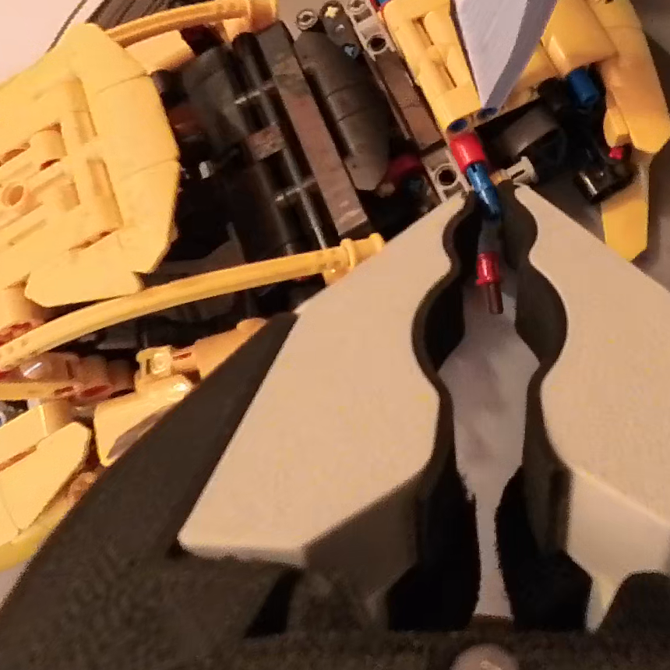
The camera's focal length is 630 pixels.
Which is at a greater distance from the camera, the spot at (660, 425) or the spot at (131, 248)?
the spot at (131, 248)
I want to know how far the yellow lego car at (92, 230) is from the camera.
~5.5 in
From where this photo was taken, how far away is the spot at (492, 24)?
~4.5 in
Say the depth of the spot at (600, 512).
~2.6 in
